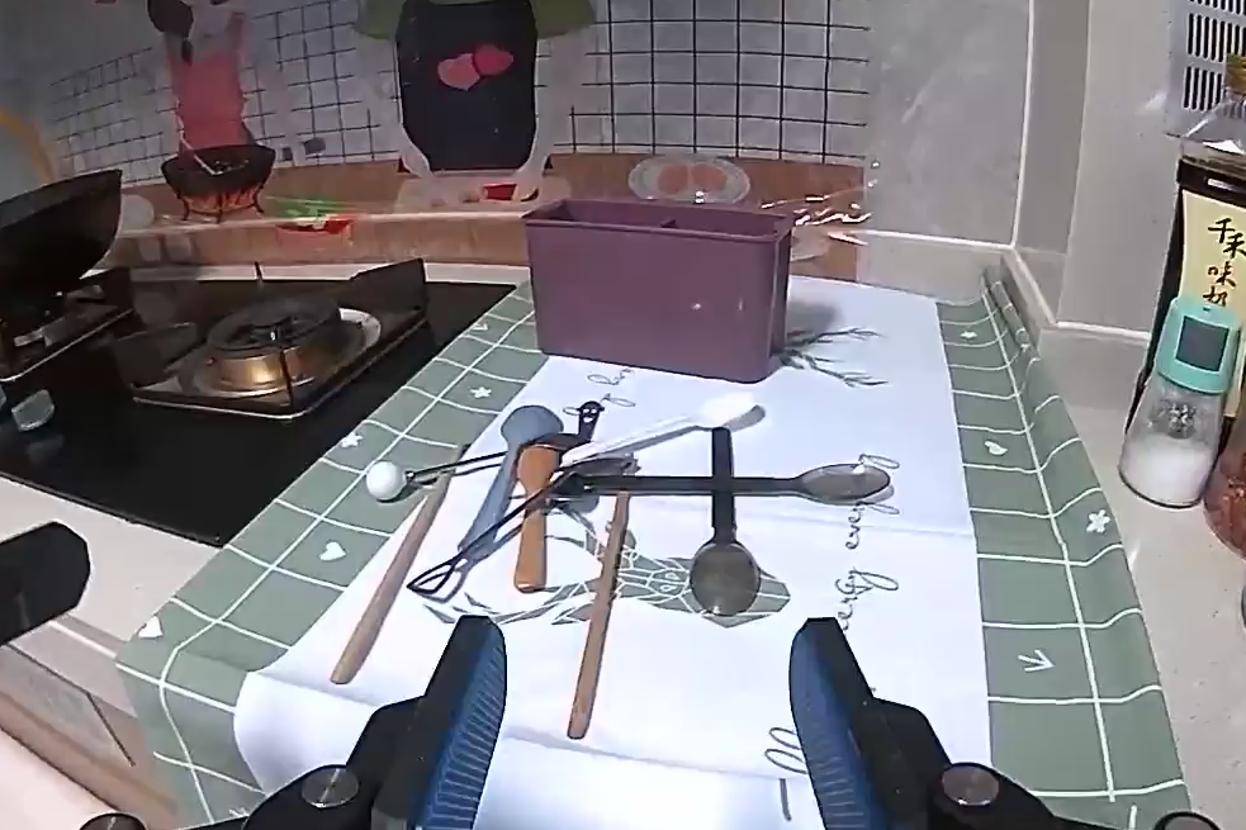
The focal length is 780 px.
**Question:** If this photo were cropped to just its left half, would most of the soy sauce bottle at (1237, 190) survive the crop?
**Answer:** no

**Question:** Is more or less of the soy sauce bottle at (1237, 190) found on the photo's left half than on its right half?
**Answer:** less

